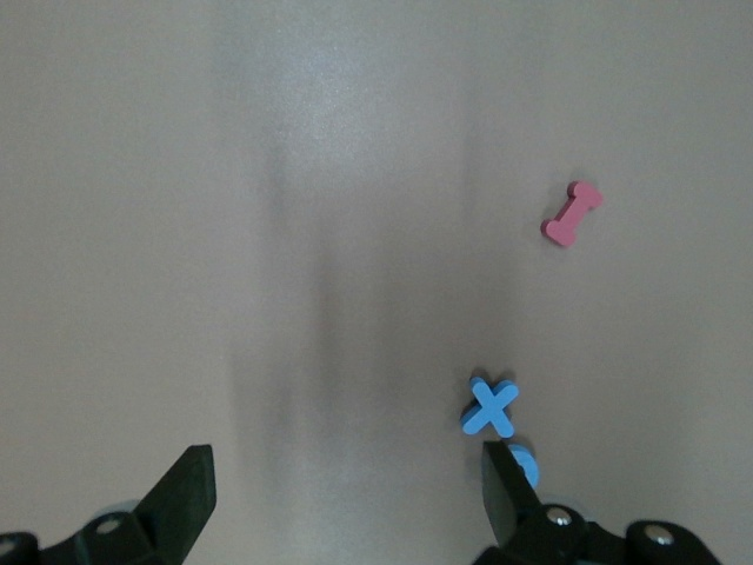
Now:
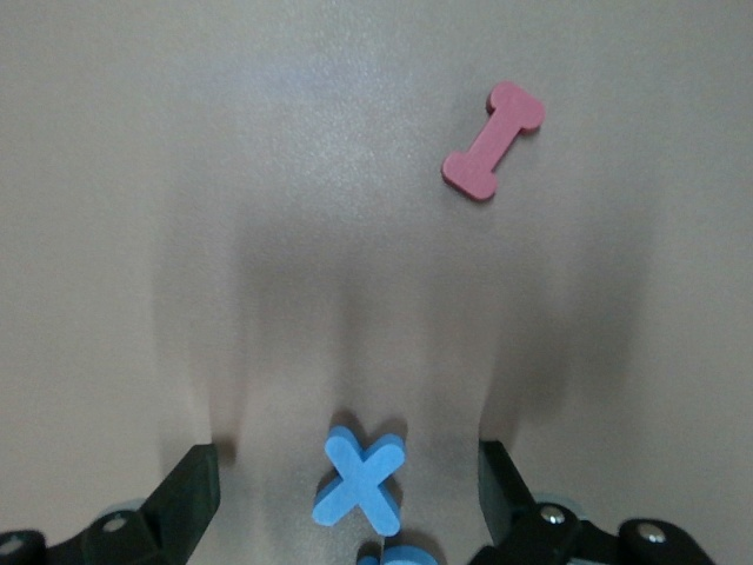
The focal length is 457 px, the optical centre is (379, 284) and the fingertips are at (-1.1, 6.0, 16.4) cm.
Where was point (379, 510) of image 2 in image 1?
[502, 423]
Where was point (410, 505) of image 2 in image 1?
[517, 420]
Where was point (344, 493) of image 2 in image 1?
[482, 415]
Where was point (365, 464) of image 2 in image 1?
[495, 397]
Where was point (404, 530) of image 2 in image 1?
[515, 434]
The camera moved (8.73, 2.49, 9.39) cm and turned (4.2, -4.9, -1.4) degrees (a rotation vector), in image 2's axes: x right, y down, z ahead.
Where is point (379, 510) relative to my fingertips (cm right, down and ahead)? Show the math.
Same point in image 1: (502, 423)
Lens distortion: small
Without the rotation = (502, 423) rotated by (-4.2, 4.9, 1.4) degrees = (545, 469)
Parallax in x = 545 − 379 = 166 px
Pixels from centre = 545 − 379 = 166 px
Depth = (focal length × move right − pixels from centre × move ahead) ÷ parallax = (457 × 8.73 − 166 × 9.39) ÷ 166 = (3989.61 − 1558.74) ÷ 166 = 2430.87 ÷ 166 = 14.6 cm
Right of the camera = (x − centre x) × depth ÷ focal length = (379 − 379) × 14.6 ÷ 457 = 0.0 cm
Down from the camera = (y − centre y) × depth ÷ focal length = (510 − 284) × 14.6 ÷ 457 = 7.2 cm
Offset = (right, down, depth) − fingertips = (0.0, 7.2, 14.6) − (-1.1, 6.0, 16.4) = (1.1, 1.2, -1.8) cm
Would closing now pinch that exact spot? maybe
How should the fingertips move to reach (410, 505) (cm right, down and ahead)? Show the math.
Same point in image 1: (517, 420)
Lens distortion: small
Without the rotation = (517, 420) rotated by (-4.2, 4.9, 1.4) degrees = (561, 466)
Parallax in x = 561 − 410 = 151 px
Pixels from centre = 561 − 379 = 182 px
Depth = (focal length × move right − pixels from centre × move ahead) ÷ parallax = (457 × 8.73 − 182 × 9.39) ÷ 151 = (3989.61 − 1708.98) ÷ 151 = 2280.63 ÷ 151 = 15.1 cm
Right of the camera = (x − centre x) × depth ÷ focal length = (410 − 379) × 15.1 ÷ 457 = 1.0 cm
Down from the camera = (y − centre y) × depth ÷ focal length = (505 − 284) × 15.1 ÷ 457 = 7.3 cm
Offset = (right, down, depth) − fingertips = (1.0, 7.3, 15.1) − (-1.1, 6.0, 16.4) = (2.1, 1.3, -1.3) cm
Would closing now pinch that exact spot? maybe
